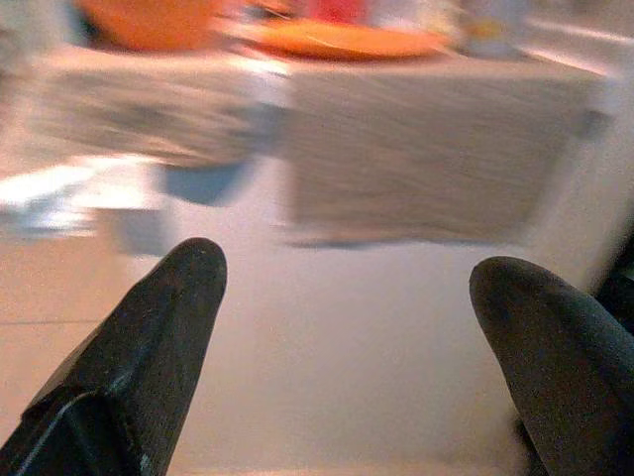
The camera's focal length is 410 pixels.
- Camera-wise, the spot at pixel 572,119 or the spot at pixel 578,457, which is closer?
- The spot at pixel 578,457
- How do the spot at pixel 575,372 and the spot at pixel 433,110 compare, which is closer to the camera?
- The spot at pixel 575,372
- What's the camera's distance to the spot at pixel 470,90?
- Roughly 425 millimeters
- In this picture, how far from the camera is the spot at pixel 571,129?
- Roughly 461 millimeters
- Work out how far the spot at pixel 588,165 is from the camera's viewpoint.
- Roughly 500 millimeters
